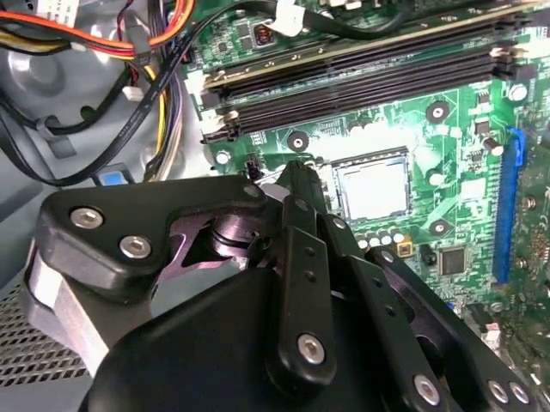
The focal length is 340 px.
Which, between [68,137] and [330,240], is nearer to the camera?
[330,240]

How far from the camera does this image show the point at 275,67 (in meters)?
0.136

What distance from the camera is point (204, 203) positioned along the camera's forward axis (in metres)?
0.096

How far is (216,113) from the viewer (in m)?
0.180

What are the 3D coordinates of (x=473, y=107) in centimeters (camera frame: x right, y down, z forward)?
(10.5, -5.1, 17.6)

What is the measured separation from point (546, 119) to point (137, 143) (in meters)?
0.227

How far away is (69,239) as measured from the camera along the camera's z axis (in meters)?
0.065

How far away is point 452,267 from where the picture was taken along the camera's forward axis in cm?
22.7

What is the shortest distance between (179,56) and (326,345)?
14.1 centimetres

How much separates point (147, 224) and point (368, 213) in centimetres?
15.3

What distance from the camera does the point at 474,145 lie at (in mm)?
186

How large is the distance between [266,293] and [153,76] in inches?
5.11

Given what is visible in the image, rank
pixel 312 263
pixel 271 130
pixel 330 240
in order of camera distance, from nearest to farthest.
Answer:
pixel 312 263
pixel 330 240
pixel 271 130

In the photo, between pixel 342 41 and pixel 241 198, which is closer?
pixel 241 198

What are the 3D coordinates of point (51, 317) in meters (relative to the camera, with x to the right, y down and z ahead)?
(-0.050, 0.026, 0.076)

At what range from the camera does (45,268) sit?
70 millimetres

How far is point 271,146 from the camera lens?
7.57 inches

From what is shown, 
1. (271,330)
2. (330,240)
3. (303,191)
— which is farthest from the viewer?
(303,191)

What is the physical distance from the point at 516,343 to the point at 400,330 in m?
0.202

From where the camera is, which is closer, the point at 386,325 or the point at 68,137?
the point at 386,325

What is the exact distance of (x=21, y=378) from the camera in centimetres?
10.7

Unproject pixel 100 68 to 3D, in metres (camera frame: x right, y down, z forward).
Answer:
(-0.094, -0.074, 0.183)

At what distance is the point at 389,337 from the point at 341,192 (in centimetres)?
13.2
